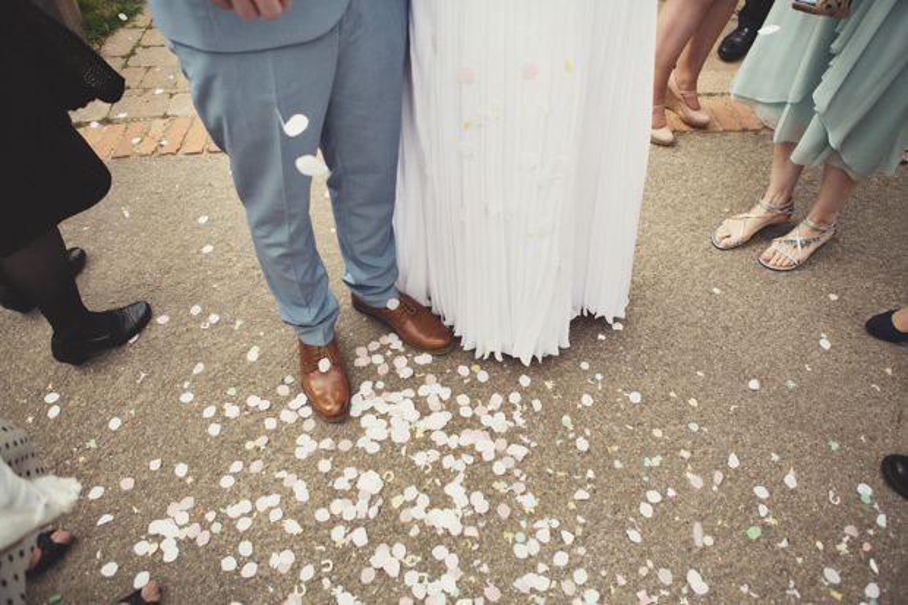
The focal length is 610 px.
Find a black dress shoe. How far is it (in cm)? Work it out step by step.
Pixel: (103, 342)
Endpoints: (54, 358), (150, 312)
Span in the image = √((150 − 54)² + (358 − 312)²) = 106 px
Physical span ≈ 23.5 cm
Distance from the camera = focal length × physical span / span in the image = 610 × 23.5 / 106 = 135.2 cm
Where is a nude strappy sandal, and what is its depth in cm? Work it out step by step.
Pixel: (747, 219)
Endpoints: (713, 243), (793, 202)
Span in the image = √((793 − 713)² + (243 − 202)²) = 90 px
Physical span ≈ 22.9 cm
Distance from the camera = focal length × physical span / span in the image = 610 × 22.9 / 90 = 155.2 cm
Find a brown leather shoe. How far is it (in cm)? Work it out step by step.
Pixel: (412, 324)
Endpoints: (350, 295), (453, 344)
Span in the image = √((453 − 350)² + (344 − 295)²) = 114 px
Physical span ≈ 25.1 cm
Distance from the camera = focal length × physical span / span in the image = 610 × 25.1 / 114 = 134.3 cm
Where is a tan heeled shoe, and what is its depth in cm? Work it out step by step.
Pixel: (683, 106)
Endpoints: (668, 76), (705, 126)
Span in the image = √((705 − 668)² + (126 − 76)²) = 62 px
Physical span ≈ 19.6 cm
Distance from the camera = focal length × physical span / span in the image = 610 × 19.6 / 62 = 192.8 cm
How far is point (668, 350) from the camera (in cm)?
134.7
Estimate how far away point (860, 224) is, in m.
1.612
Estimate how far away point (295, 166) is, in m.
0.968
